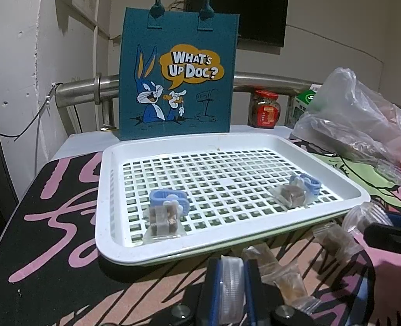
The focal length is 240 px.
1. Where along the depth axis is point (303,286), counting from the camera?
16.4 centimeters
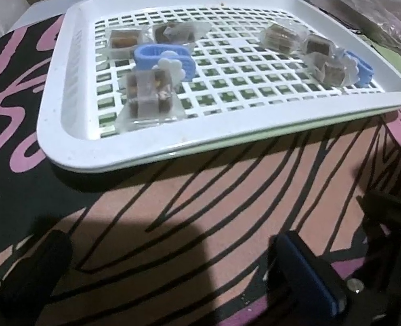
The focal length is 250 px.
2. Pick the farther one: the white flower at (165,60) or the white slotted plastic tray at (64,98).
The white flower
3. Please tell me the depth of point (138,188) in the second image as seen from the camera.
12.8 centimeters
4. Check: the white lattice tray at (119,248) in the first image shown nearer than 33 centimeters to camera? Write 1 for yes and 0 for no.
1
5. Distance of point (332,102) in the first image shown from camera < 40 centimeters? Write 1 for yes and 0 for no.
0
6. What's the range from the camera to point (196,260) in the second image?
10.8 centimeters
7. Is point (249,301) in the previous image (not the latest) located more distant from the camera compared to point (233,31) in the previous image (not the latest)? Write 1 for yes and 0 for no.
0
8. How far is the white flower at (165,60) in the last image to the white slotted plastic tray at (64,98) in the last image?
6.6 centimeters
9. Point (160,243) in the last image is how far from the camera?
11.1 centimeters
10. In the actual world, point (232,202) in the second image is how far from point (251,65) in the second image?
11.9 centimeters
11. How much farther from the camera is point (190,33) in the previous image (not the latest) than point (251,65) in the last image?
29.0 centimeters
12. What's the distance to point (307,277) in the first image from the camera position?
17.6 centimeters
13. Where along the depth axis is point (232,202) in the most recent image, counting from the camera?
12.8 centimeters
